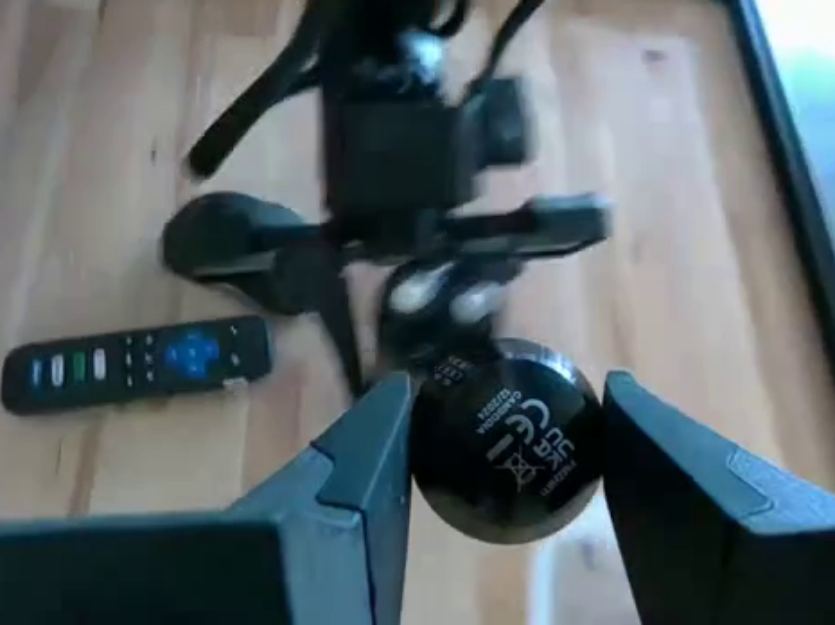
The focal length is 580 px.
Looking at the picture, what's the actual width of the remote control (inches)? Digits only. 1.6
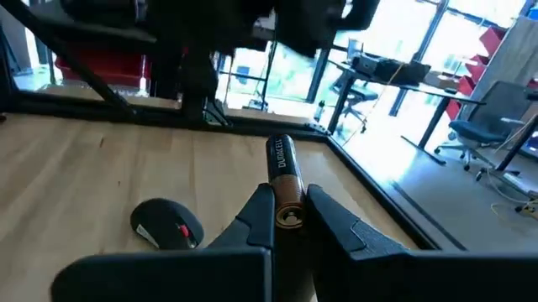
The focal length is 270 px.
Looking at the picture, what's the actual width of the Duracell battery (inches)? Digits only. 0.5
